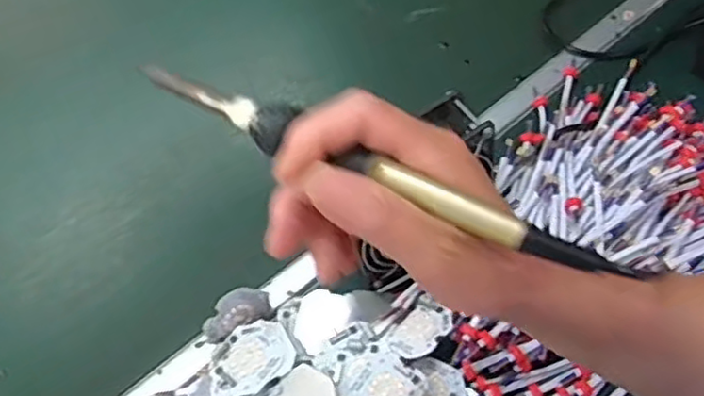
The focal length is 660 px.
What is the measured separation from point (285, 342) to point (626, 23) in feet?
1.441

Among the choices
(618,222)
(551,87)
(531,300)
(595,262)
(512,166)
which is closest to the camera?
(595,262)

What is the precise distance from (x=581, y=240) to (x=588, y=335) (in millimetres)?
171

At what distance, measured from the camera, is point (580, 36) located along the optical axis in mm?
616

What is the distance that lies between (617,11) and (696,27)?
94mm

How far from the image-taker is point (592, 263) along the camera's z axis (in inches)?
9.53

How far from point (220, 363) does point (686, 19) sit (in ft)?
1.732

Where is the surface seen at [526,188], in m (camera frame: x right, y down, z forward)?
(0.135, -0.007, 0.502)

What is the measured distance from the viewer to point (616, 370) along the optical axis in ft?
1.079

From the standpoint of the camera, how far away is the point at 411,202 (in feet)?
0.834

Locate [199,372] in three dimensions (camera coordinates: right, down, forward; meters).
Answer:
(-0.104, 0.121, 0.492)

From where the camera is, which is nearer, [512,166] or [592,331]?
[592,331]

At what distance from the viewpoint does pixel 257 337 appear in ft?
1.607

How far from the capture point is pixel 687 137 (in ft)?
1.646

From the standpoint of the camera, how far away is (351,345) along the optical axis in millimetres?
472

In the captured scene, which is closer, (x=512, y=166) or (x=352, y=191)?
(x=352, y=191)

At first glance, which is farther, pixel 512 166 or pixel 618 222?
pixel 512 166

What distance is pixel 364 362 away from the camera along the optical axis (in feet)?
1.518

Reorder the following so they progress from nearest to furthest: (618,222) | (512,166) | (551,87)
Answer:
1. (618,222)
2. (512,166)
3. (551,87)

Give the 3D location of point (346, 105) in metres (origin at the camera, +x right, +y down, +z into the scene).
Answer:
(-0.002, -0.035, 0.253)

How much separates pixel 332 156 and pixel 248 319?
0.886 feet

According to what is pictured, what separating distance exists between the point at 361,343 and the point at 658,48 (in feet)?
1.316

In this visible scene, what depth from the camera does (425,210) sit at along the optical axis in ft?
0.833
